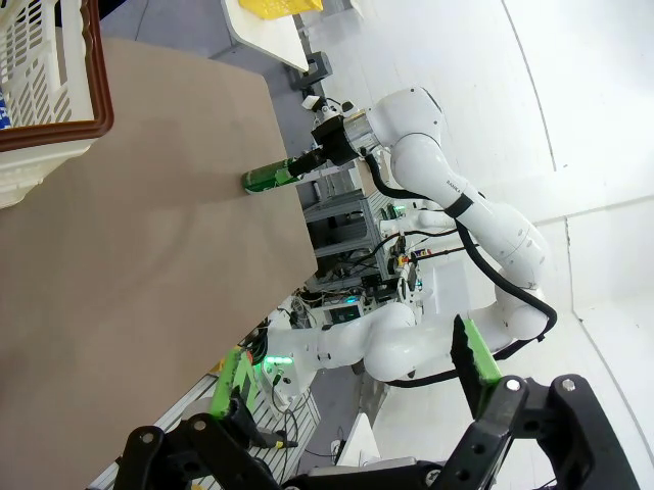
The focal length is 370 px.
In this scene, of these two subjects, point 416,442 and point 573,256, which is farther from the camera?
point 573,256

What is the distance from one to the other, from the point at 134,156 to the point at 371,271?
2408 mm

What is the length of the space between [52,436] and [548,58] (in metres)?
4.72

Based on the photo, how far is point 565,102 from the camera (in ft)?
11.05

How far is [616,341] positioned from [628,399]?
39.42 inches

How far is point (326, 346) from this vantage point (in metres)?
0.90

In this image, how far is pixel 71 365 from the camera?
35.3 centimetres

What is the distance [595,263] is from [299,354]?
4.54m

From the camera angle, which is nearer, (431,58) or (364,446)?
(364,446)

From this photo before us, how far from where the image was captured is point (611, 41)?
9.395 feet

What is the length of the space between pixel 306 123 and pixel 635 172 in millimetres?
3976

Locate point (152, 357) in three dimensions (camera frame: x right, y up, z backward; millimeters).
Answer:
(-253, -155, -481)

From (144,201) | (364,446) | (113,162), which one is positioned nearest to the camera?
(113,162)

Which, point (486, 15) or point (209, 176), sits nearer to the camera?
point (209, 176)

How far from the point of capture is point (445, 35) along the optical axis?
3.59 m

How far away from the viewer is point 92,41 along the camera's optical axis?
0.23 meters

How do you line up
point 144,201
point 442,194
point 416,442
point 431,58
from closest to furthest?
point 144,201
point 442,194
point 416,442
point 431,58

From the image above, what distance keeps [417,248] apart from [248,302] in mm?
2782

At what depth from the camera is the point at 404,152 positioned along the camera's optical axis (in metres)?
0.65

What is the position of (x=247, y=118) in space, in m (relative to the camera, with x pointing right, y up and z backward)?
(-0.199, 0.329, -0.869)

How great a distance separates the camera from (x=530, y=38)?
3.25m

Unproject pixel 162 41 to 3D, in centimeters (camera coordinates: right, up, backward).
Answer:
(-99.0, 125.9, -182.2)

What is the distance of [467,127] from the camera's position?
12.759 feet
